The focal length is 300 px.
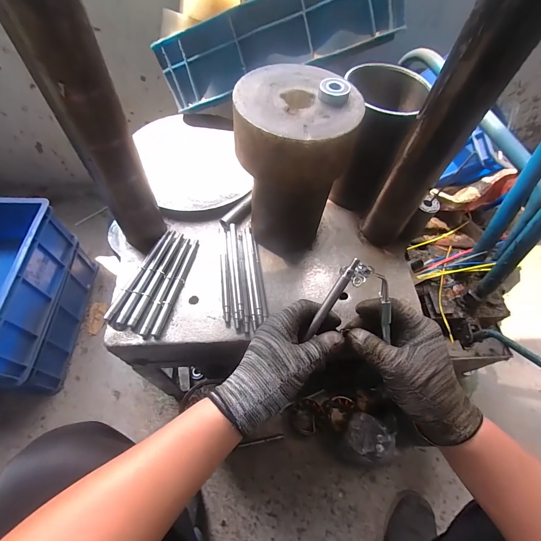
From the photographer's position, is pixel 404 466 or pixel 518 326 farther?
pixel 518 326

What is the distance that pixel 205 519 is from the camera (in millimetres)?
639

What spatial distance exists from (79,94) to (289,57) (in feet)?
1.30

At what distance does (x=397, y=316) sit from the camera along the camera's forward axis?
31.6 cm

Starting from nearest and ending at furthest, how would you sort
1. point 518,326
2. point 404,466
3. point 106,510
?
point 106,510 < point 404,466 < point 518,326

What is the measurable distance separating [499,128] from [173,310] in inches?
23.90

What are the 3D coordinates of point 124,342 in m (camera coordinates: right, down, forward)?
(-0.196, 0.097, 0.400)

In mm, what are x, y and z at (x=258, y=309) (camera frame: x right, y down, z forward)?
(-17, 55, 417)

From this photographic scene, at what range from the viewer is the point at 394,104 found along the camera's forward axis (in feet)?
1.60

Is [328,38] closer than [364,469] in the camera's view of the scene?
Yes

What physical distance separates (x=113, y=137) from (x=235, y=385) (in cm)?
29.7

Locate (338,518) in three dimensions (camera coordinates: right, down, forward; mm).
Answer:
(151, 553, 663)

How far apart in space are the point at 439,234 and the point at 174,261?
0.56 m

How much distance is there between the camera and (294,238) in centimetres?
44.1

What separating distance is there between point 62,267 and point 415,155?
2.706 feet

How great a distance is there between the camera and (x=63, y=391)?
2.471 ft

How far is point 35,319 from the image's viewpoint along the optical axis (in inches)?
26.50

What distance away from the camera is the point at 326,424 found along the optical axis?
728 millimetres

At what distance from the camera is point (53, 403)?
0.73 meters

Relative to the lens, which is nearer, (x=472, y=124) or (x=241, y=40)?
(x=472, y=124)

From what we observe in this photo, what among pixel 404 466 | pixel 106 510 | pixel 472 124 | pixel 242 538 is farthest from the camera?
pixel 404 466

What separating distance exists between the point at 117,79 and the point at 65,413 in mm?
879

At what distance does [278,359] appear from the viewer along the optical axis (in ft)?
0.96
